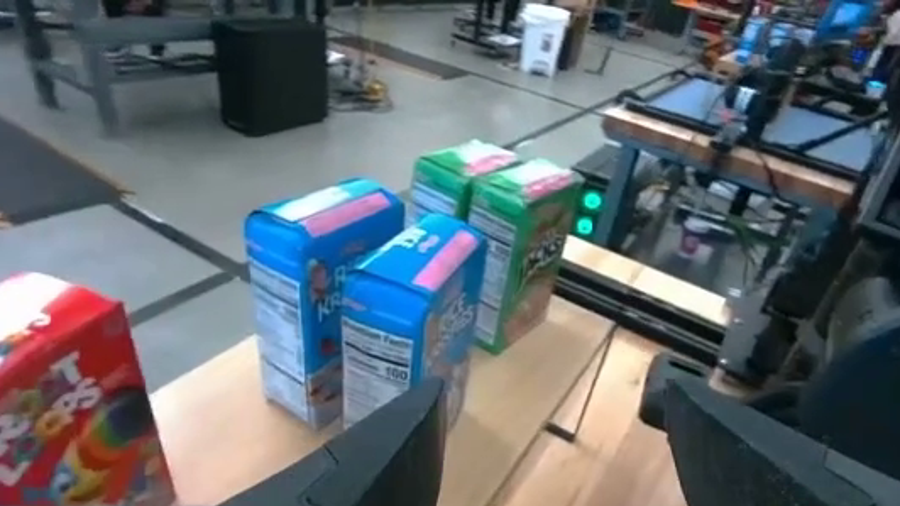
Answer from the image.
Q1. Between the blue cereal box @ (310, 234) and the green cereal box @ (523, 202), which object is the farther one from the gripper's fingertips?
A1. The green cereal box.

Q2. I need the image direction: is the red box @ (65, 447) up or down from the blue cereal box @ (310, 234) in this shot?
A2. Down.

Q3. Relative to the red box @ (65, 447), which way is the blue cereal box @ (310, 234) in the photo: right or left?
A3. Right.

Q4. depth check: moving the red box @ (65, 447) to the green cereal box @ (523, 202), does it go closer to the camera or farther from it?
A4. Farther.

